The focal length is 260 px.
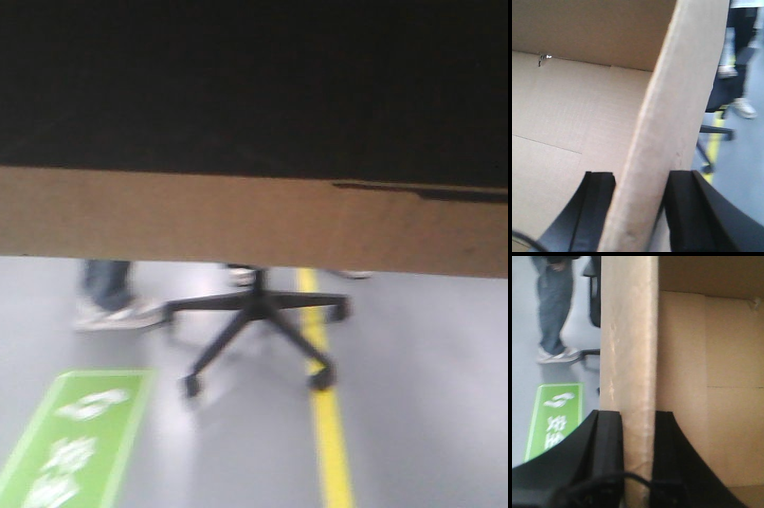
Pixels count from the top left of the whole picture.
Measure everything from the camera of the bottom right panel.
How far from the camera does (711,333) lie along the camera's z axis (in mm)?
349

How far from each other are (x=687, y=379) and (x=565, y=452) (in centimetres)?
26.5

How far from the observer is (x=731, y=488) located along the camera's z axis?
0.331 m

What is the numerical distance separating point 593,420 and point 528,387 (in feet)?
5.353

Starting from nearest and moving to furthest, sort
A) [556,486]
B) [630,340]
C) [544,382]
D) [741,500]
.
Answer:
1. [556,486]
2. [630,340]
3. [741,500]
4. [544,382]

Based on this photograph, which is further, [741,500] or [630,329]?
[741,500]

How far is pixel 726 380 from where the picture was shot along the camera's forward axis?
348mm

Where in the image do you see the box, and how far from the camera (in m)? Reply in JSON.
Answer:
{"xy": [627, 335], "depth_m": 0.116}

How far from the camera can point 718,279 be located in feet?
0.967

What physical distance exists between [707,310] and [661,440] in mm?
293

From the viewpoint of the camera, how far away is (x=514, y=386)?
60.92 inches

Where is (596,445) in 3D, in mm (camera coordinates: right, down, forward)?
(-14, 22, 90)

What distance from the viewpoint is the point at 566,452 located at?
7.9cm

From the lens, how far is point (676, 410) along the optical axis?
0.316m

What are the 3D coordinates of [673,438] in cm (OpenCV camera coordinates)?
(1.2, 2.0, 9.3)

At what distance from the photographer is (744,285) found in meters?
0.315

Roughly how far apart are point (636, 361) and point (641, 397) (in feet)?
0.050

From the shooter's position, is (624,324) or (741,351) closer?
(624,324)
